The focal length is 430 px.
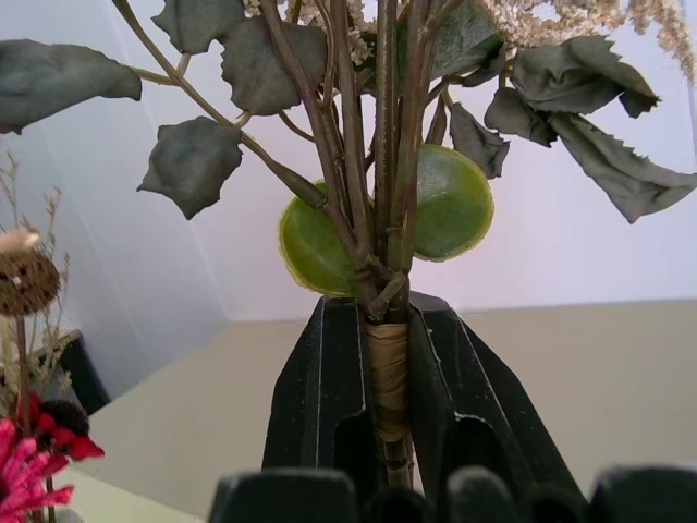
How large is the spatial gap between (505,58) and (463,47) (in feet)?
0.036

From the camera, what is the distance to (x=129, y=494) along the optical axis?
18.33 inches

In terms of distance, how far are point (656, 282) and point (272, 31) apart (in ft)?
1.890

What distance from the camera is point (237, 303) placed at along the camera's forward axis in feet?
2.954

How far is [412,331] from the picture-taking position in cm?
8.3

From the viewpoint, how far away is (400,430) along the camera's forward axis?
0.270ft

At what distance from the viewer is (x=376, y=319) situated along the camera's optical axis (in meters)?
0.086

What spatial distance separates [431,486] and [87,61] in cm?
11.0

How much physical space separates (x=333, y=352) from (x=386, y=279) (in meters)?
0.021

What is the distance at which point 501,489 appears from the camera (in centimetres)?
5.0

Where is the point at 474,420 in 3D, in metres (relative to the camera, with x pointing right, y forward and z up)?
(0.019, 0.061, -0.023)

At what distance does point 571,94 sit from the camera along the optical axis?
0.094 meters

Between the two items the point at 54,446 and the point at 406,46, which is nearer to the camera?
the point at 406,46

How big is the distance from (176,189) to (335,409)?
0.057 metres

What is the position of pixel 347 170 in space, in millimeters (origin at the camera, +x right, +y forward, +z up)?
(1, 84, 18)

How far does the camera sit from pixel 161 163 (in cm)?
8.9

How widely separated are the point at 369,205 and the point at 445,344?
0.102ft

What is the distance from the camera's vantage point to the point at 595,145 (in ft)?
0.321

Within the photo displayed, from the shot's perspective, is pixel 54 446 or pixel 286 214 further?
pixel 54 446

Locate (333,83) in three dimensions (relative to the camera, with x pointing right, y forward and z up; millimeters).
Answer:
(-2, 87, 36)
